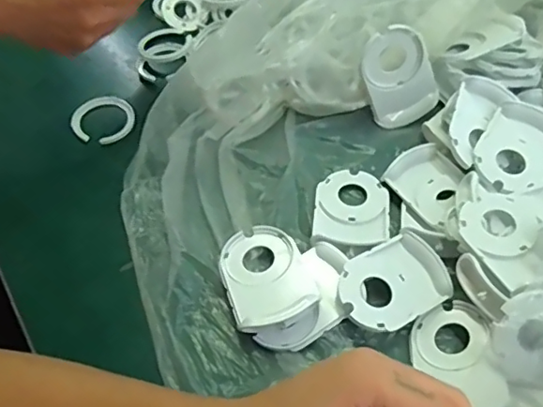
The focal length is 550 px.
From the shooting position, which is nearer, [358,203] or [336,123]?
[358,203]

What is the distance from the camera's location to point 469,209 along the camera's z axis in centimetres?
38.4

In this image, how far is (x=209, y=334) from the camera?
0.379 meters

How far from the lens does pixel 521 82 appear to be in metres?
0.477

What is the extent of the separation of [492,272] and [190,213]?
22.4 cm

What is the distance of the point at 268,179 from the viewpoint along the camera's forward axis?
454 millimetres

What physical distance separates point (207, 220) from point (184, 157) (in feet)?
0.183

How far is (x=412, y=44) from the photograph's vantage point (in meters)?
0.455

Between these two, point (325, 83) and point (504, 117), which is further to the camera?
point (325, 83)

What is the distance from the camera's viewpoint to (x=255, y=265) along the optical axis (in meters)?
0.405

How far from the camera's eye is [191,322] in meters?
0.384

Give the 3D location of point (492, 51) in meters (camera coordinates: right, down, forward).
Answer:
(0.194, -0.132, 0.481)

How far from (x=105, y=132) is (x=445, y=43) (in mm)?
303

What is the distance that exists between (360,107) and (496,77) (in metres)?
0.119

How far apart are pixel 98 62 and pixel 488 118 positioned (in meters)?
0.370

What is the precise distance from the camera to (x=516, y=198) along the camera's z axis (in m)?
0.394

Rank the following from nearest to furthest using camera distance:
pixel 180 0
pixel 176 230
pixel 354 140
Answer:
pixel 176 230, pixel 354 140, pixel 180 0

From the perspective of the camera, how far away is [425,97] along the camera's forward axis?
484 mm

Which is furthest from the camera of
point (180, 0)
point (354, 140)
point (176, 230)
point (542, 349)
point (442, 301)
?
point (180, 0)

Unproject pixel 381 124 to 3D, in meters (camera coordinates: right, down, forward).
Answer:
(0.098, -0.069, 0.490)

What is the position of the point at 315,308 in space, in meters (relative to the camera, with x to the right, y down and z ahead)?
(0.031, 0.073, 0.376)
